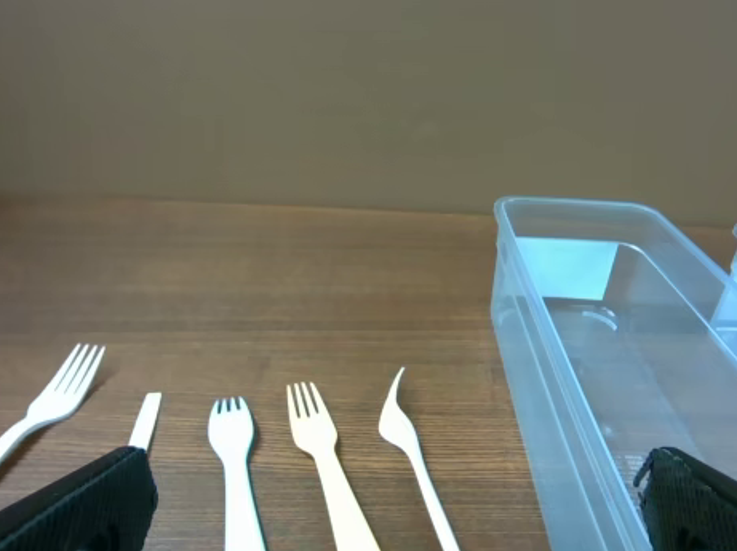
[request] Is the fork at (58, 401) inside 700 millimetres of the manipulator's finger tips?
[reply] Yes
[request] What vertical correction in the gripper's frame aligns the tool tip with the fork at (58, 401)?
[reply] Down by 139 millimetres
